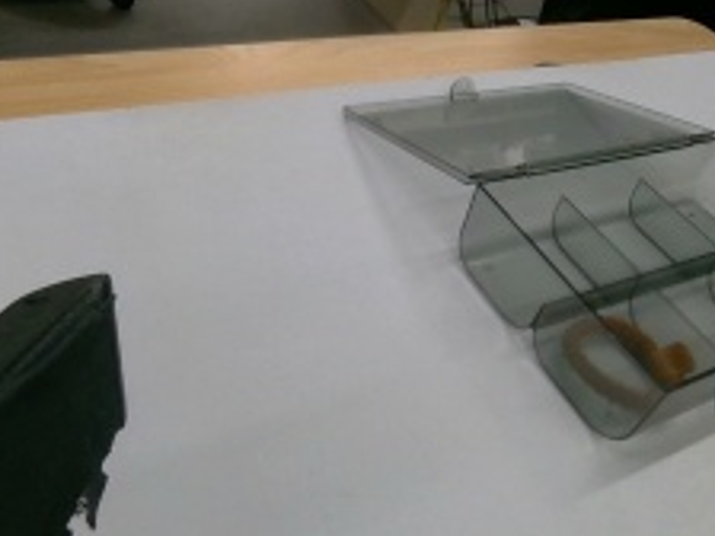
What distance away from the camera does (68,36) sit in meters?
1.634

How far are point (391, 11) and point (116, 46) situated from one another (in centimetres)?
79.7

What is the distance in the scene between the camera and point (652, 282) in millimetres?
328

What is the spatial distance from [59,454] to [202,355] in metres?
0.201

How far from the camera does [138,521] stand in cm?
22.2

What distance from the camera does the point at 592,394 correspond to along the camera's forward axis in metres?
0.280

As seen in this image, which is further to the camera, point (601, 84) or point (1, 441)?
point (601, 84)

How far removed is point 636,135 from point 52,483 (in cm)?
38.8

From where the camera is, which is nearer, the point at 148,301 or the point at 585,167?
the point at 148,301

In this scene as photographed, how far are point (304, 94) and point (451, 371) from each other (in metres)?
0.212

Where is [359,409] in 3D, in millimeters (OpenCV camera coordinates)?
(1, 55, 269)

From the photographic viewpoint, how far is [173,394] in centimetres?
25.8

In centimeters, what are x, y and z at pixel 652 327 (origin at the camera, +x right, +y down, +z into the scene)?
(13.4, 2.7, 31.5)

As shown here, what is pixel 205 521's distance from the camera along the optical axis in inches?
8.90

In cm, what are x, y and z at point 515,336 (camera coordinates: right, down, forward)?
(7.1, 3.1, 31.2)

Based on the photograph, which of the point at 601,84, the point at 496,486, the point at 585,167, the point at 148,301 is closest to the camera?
the point at 496,486

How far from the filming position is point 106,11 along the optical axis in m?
1.752

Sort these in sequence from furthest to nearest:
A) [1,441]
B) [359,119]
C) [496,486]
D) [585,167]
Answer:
[359,119], [585,167], [496,486], [1,441]

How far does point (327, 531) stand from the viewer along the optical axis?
232mm

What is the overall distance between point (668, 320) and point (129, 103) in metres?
0.323

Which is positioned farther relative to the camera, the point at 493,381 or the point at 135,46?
the point at 135,46

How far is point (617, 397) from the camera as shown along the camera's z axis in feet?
0.881

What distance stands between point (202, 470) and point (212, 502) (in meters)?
0.013
